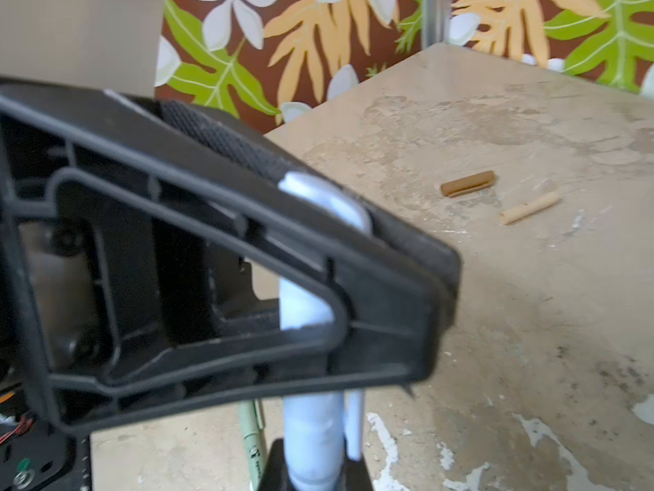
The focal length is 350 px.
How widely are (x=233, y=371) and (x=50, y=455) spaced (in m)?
0.348

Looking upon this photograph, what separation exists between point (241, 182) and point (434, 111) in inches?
21.04

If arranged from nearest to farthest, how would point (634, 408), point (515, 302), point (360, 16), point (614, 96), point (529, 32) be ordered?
1. point (634, 408)
2. point (515, 302)
3. point (614, 96)
4. point (529, 32)
5. point (360, 16)

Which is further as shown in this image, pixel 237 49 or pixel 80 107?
pixel 237 49

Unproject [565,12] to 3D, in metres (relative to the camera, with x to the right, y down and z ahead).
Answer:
(0.331, -0.305, 0.530)

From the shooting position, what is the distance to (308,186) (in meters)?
0.061

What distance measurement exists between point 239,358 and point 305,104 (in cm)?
66.3

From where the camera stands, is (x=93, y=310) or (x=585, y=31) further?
(x=585, y=31)

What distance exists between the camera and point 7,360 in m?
0.074

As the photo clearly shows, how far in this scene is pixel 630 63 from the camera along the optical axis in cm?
49.1

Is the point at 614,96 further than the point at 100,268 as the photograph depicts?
Yes

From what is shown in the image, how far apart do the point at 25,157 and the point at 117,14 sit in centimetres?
5.0

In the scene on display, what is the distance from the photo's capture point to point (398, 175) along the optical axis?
0.453 m

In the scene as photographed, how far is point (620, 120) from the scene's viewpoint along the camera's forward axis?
1.435 feet

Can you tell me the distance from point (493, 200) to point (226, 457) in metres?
0.350

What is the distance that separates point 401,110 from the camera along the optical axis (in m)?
0.556

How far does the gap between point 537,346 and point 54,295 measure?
12.27 inches

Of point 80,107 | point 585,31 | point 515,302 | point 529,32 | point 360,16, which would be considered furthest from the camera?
point 360,16

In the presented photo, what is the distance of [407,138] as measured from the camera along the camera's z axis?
0.502 metres

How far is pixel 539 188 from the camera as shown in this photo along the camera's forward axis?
391mm

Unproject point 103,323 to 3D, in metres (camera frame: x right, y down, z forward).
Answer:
(-0.048, 0.016, 0.072)

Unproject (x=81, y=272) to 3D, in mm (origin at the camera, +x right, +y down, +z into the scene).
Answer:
(-50, 5, 67)

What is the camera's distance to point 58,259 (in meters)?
0.064
